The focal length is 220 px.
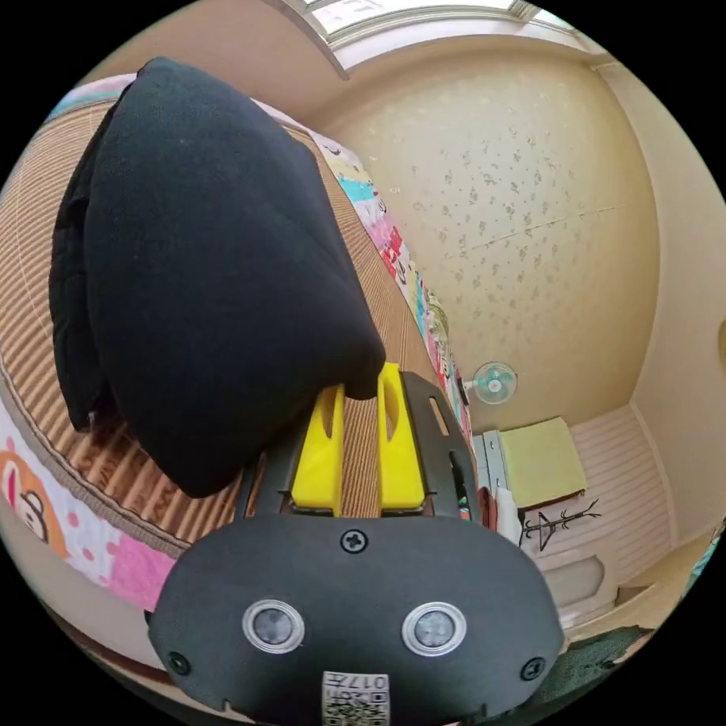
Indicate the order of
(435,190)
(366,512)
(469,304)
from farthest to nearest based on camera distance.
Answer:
(469,304), (435,190), (366,512)

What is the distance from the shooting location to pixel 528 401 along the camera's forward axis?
2056 millimetres

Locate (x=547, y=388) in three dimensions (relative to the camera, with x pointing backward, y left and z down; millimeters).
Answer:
(-1895, -1961, 261)

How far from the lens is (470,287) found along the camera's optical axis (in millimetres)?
1518

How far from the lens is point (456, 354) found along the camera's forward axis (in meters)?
1.899

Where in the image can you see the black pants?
(209, 272)

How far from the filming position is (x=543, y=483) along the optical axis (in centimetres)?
172.2

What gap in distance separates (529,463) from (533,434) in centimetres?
38.1

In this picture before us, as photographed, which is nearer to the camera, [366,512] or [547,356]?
[366,512]

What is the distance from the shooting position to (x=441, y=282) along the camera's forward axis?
154.4 cm

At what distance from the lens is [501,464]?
6.688 ft

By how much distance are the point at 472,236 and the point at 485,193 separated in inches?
12.50

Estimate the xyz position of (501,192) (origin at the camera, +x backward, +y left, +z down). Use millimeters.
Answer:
(-1034, -891, -1110)

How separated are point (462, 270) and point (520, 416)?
75.37 inches

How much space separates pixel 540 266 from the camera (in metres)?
1.253

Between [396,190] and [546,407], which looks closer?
[396,190]

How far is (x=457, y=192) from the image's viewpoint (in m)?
1.120

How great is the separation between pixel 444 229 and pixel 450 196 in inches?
9.22

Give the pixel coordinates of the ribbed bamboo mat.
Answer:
(28, 296)
